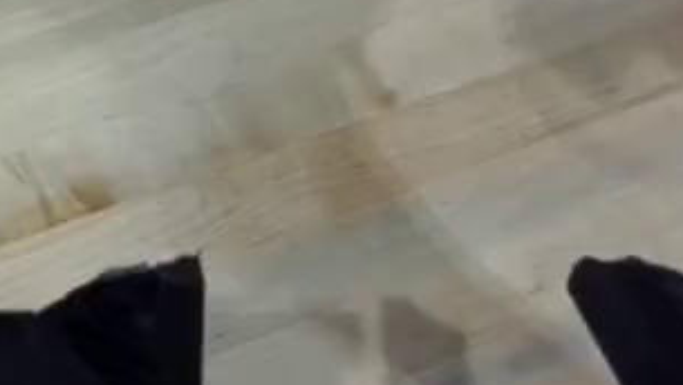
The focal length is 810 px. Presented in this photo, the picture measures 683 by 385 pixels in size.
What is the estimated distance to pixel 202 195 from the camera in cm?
43.0

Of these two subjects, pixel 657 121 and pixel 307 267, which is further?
pixel 657 121

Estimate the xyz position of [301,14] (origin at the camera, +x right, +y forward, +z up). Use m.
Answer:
(-0.024, 0.466, 0.100)

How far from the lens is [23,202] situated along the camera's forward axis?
1.334 feet

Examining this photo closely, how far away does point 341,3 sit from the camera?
1.552 feet

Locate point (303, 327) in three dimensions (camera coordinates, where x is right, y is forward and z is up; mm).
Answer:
(-20, 427, -71)

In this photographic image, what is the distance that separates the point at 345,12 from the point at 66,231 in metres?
0.20

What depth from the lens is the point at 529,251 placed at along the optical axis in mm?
465

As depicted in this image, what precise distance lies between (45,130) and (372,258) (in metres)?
0.19

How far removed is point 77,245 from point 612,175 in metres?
0.30

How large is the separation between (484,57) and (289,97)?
11.5 cm

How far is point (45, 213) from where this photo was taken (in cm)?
40.8

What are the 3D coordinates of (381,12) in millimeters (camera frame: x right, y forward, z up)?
(21, 477, 102)

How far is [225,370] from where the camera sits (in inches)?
16.22

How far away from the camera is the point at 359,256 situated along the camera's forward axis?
1.452 ft

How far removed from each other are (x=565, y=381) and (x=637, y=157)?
13.4 centimetres

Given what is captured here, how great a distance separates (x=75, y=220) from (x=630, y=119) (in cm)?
31.6

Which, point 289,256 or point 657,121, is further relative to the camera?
point 657,121

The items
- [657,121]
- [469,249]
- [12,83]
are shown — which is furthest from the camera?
[657,121]

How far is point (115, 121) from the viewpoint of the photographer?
42.8 cm

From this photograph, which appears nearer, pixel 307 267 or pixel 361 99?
pixel 307 267

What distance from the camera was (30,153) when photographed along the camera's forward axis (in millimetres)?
413

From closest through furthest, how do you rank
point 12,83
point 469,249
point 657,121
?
point 12,83
point 469,249
point 657,121
